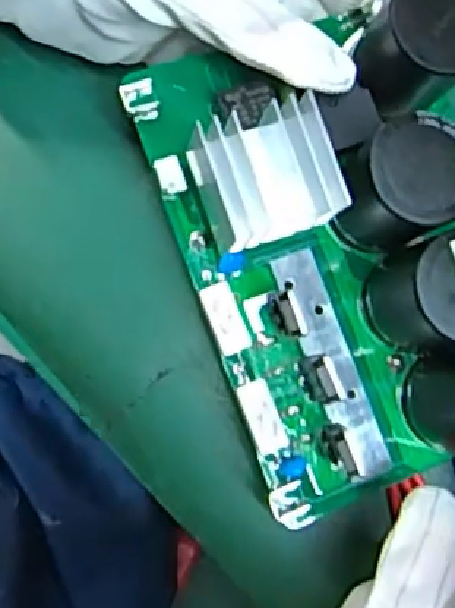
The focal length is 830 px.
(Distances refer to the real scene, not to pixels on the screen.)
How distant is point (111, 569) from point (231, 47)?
306 millimetres

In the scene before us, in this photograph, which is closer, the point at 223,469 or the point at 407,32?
the point at 407,32

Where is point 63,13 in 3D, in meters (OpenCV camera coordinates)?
(-0.055, -0.097, 0.275)

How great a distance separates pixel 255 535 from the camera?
304 millimetres

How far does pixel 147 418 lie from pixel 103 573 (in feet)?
0.61

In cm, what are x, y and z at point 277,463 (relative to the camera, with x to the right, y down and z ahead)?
(1.6, 5.1, 27.3)

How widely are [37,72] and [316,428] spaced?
6.75 inches

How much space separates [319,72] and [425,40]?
0.03 meters

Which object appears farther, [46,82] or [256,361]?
[46,82]

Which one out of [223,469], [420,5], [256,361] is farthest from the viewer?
[223,469]

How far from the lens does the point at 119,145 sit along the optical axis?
1.033ft

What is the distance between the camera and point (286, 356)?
279 mm

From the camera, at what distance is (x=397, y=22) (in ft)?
0.80

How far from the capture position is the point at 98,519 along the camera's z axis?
437 millimetres

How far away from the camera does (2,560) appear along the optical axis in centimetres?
42.5

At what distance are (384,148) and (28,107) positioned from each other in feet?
0.48

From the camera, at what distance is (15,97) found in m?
0.32

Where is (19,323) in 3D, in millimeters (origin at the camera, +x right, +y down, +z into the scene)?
(-76, 7, 315)

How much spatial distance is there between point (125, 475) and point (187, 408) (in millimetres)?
150

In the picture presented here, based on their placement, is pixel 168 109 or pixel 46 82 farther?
pixel 46 82

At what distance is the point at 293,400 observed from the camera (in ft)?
0.91

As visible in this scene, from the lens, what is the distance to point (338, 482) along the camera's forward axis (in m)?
0.28

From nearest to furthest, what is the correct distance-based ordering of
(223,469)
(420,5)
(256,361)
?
(420,5) → (256,361) → (223,469)
